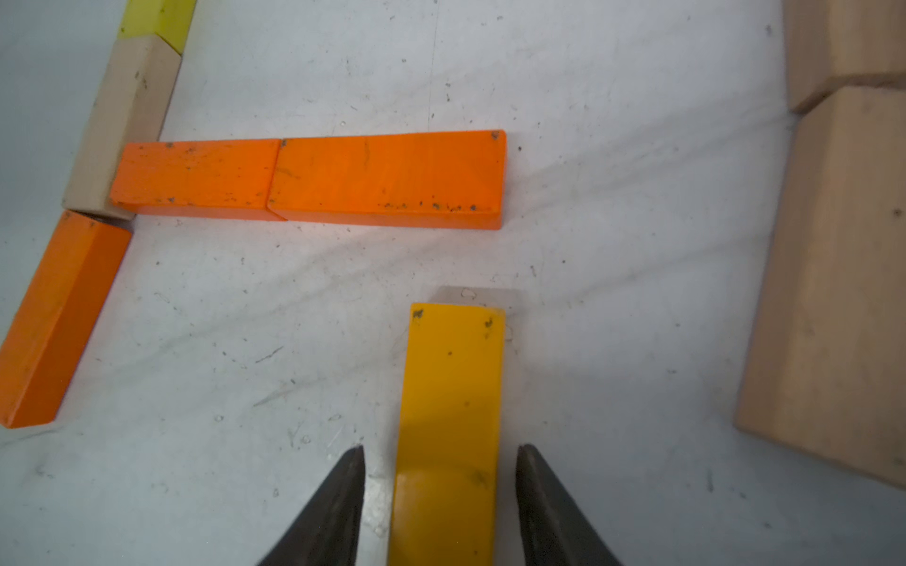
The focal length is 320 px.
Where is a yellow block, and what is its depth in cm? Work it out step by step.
Position in the image: (445, 492)
Opposite edges: (400, 434), (499, 439)
Size in the image = √((499 − 400)² + (439 − 434)²) = 99 px
Real size ≈ 2.7 cm
Depth = focal length × real size ÷ size in the image = 320 × 2.7 ÷ 99 = 8.7 cm
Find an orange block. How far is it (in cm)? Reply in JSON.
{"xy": [410, 179], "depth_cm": 10.8}
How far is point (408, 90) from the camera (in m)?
0.13
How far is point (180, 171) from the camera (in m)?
0.14
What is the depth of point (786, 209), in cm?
8.8
